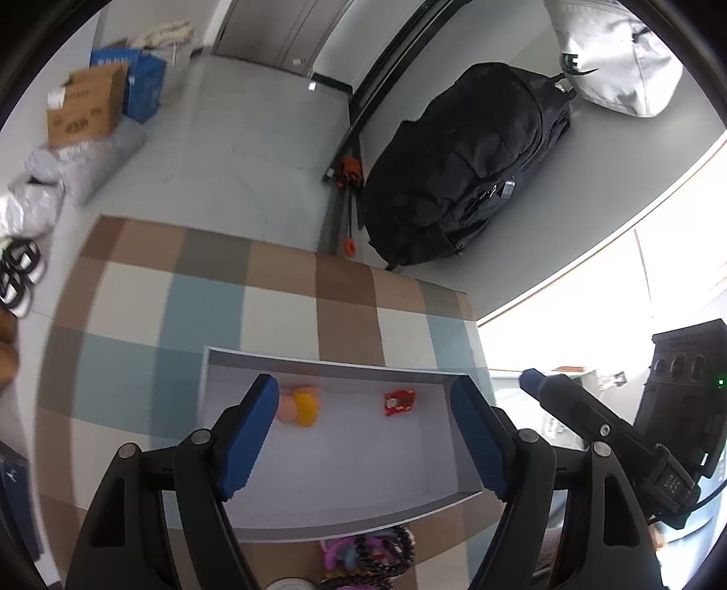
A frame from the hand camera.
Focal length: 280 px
estimated depth of the spot at pixel 509,101 (centimeters): 27.5
the spot at pixel 261,218-the spot at pixel 202,314 closer to camera: spot at pixel 202,314
closer to camera (the spot at pixel 559,306 vs the spot at pixel 522,135): spot at pixel 522,135
depth of the spot at pixel 545,284 (centimeters): 36.9
the spot at pixel 172,364 distance from viewpoint (centimeters): 15.8
measured distance the spot at pixel 261,218 to the spot at pixel 172,364 (centimeters): 74.0
est. distance the spot at pixel 509,101 to the spot at pixel 559,306 (centimeters): 37.7
